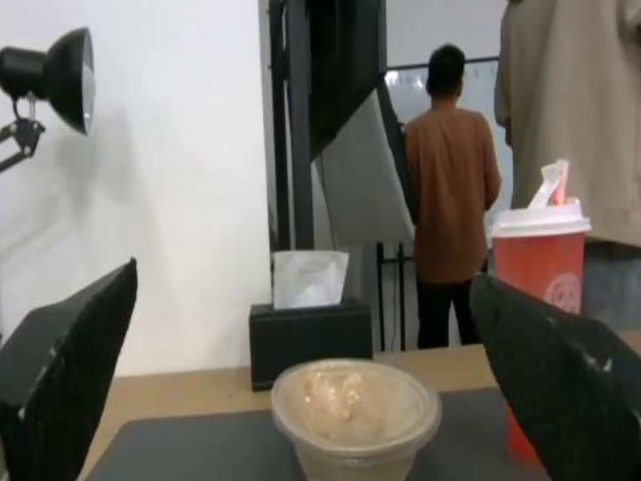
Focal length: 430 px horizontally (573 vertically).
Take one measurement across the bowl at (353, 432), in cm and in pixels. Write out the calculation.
Physical span: about 14.6 cm
Edge pixels: (273, 386), (411, 466)
Span in pixels = sqrt((411 - 273)^2 + (466 - 386)^2) = 160 px
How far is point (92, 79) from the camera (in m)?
0.689
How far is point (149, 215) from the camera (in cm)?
82.6
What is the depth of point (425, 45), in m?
2.587
